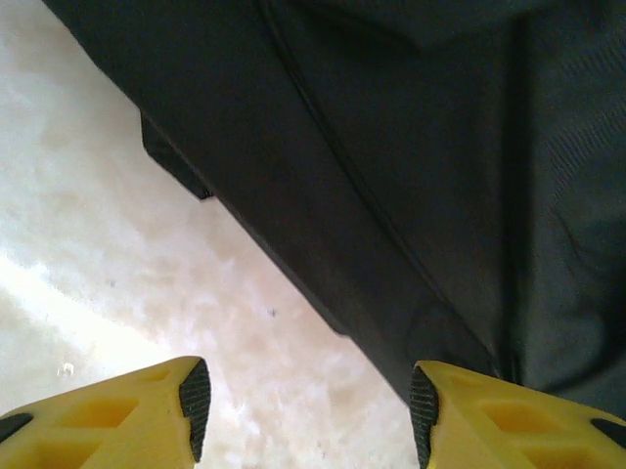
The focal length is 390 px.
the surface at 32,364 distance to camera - 17.3 cm
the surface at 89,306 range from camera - 17.6 cm
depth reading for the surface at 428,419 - 8.2 cm
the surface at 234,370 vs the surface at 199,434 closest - the surface at 199,434
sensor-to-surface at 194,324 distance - 20.6 cm
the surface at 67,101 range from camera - 14.5 cm
